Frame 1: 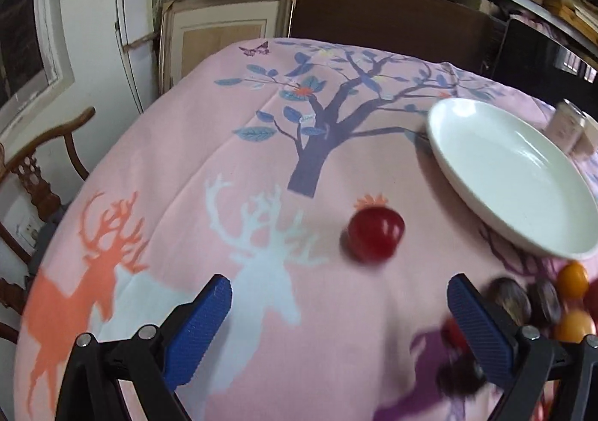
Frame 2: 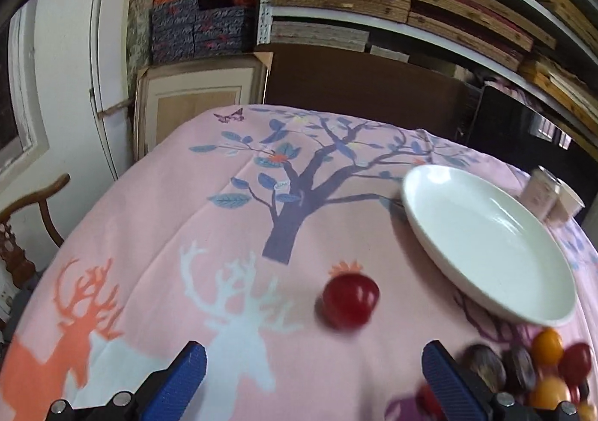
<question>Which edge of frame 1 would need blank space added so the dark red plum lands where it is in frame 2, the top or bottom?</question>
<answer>top</answer>
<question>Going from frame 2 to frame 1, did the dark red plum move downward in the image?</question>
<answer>no</answer>
